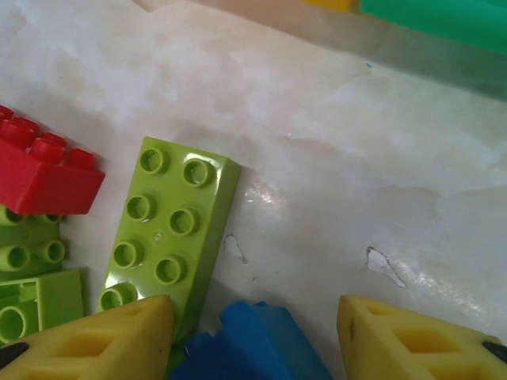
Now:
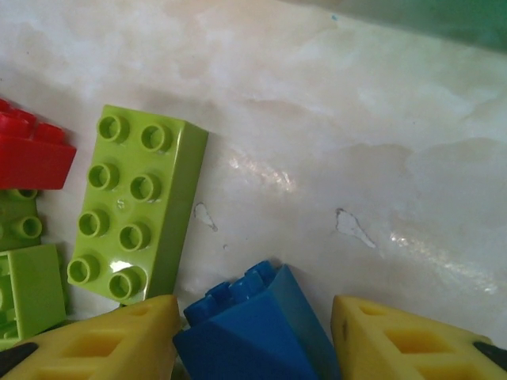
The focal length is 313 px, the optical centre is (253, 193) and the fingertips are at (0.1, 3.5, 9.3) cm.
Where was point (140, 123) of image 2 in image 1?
[182, 157]
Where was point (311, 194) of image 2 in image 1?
[343, 231]
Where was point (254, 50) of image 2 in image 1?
[290, 90]
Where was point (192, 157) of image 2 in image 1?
[228, 191]
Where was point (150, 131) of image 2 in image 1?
[191, 165]
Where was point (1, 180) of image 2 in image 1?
[35, 206]
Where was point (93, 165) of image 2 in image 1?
[132, 197]
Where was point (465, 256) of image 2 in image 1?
[492, 299]
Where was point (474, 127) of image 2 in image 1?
[501, 175]
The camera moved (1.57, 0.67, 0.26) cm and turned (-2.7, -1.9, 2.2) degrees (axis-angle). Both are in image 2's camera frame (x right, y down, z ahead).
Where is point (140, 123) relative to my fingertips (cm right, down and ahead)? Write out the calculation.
Match in image 1: (182, 157)
Lens distortion: small
With the camera's turn undone = (182, 157) rotated by (2.7, 1.9, -2.2) degrees = (191, 145)
Parallax in x = 191 - 140 = 51 px
Pixels from centre = 191 - 253 = -62 px
Depth = (focal length · move right - pixels from centre · move ahead) / parallax = (313 · 1.57 - (-62) · 0.26) / 51 = (491.41 - (-16.12)) / 51 = 507.53 / 51 = 10.0 cm
Right of the camera = (x - centre x) · depth / focal length = (140 - 253) · 10.0 / 313 = -3.6 cm
Down from the camera = (y - centre y) · depth / focal length = (123 - 193) · 10.0 / 313 = -2.2 cm
From the fingertips = (right, down, depth) - fingertips = (-3.6, -2.2, 10.0) - (0.1, 3.5, 9.3) = (-3.7, -5.7, 0.7) cm
Would the fingertips close on that exact spot? no
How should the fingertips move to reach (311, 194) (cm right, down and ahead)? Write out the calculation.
Match in image 1: (343, 231)
Lens distortion: small
With the camera's turn undone = (343, 231) rotated by (2.7, 1.9, -2.2) degrees = (355, 213)
Parallax in x = 355 - 311 = 44 px
Pixels from centre = 355 - 253 = 102 px
Depth = (focal length · move right - pixels from centre · move ahead) / parallax = (313 · 1.57 - 102 · 0.26) / 44 = (491.41 - 26.52) / 44 = 464.89 / 44 = 10.6 cm
Right of the camera = (x - centre x) · depth / focal length = (311 - 253) · 10.6 / 313 = 2.0 cm
Down from the camera = (y - centre y) · depth / focal length = (194 - 193) · 10.6 / 313 = 0.0 cm
From the fingertips = (right, down, depth) - fingertips = (2.0, 0.0, 10.6) - (0.1, 3.5, 9.3) = (1.9, -3.5, 1.3) cm
Would the fingertips close on that exact spot? no
